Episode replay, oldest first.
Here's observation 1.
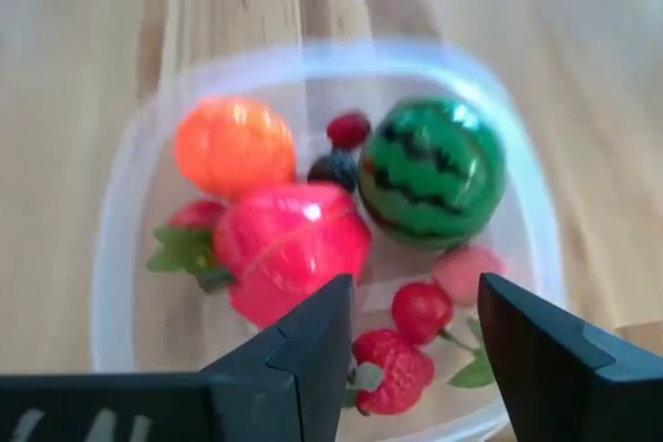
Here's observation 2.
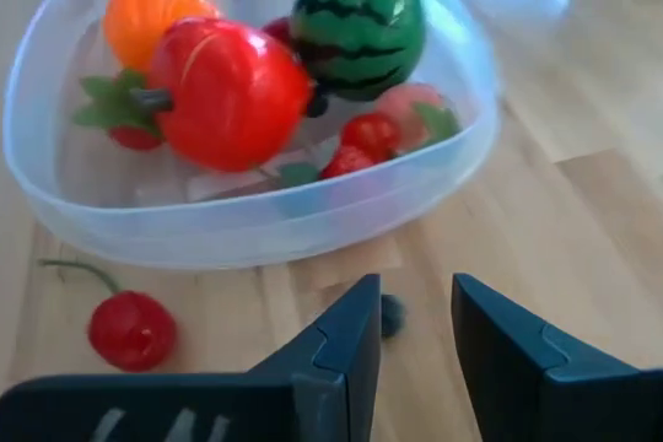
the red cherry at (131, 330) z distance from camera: 0.12 m
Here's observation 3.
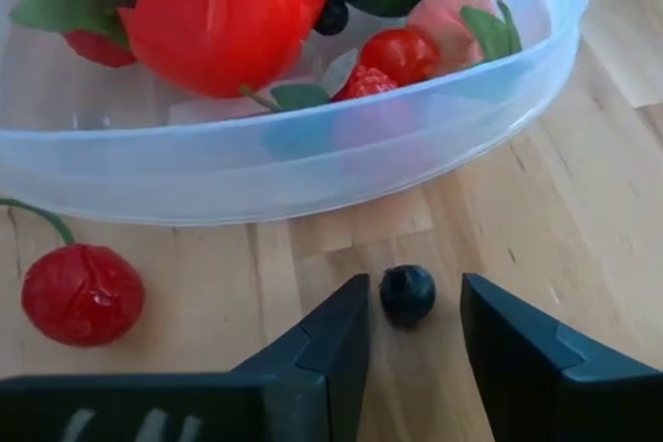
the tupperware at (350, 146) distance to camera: 0.08 m
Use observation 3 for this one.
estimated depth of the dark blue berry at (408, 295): 0.11 m
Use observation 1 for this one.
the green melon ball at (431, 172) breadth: 0.05 m
